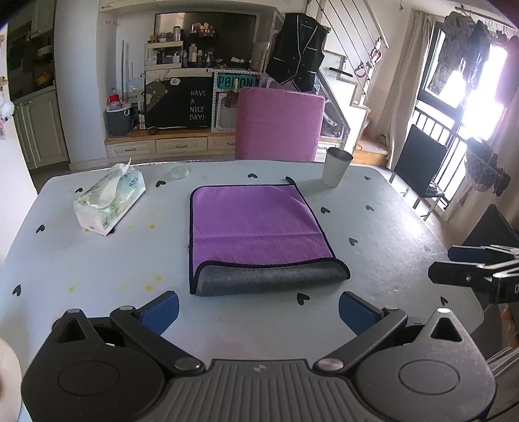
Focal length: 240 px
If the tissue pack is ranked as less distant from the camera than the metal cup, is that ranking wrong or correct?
correct

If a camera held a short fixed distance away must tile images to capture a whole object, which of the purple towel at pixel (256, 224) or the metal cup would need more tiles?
the purple towel

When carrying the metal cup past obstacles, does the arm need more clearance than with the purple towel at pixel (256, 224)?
no

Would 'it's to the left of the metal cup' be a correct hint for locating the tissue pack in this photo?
yes

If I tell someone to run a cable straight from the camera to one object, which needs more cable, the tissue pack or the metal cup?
the metal cup

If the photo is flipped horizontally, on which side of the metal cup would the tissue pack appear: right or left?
right

